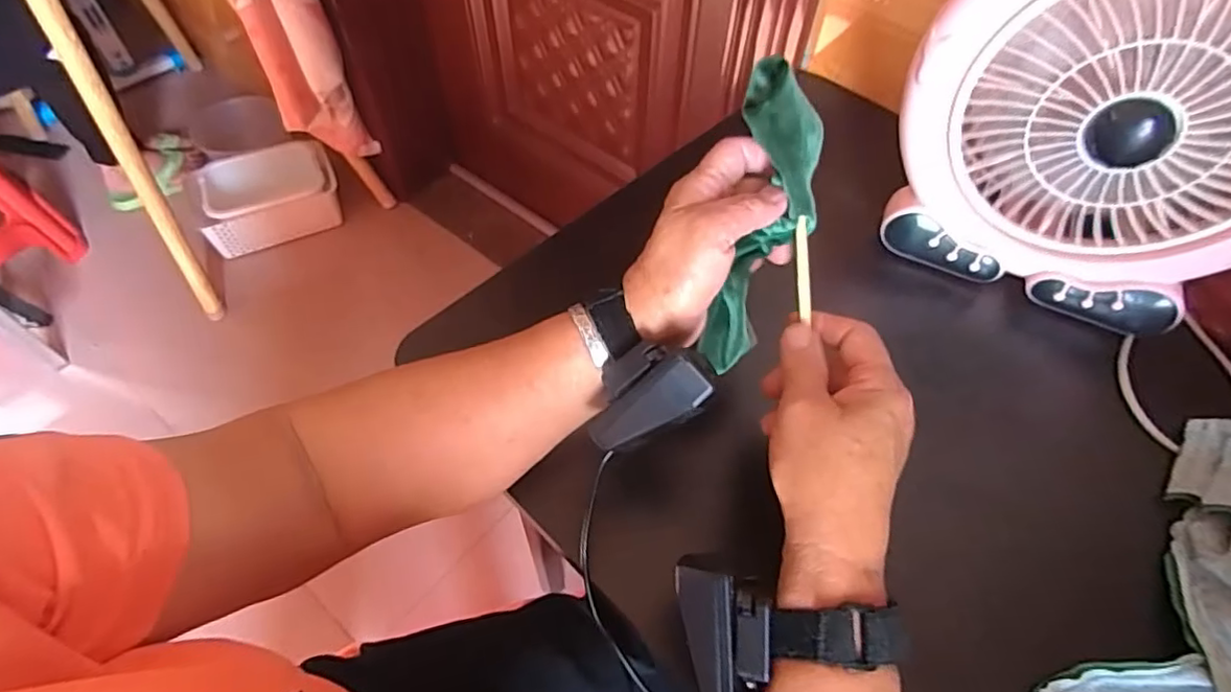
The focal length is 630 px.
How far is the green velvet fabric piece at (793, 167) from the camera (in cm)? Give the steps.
Edge pixels: (781, 55), (721, 375)
Real size ≈ 18.2 cm
Apparent size = √((781 - 721)² + (375 - 55)²) = 326 px
Depth = focal length · real size / apparent size = 630 · 18.2 / 326 = 35.2 cm
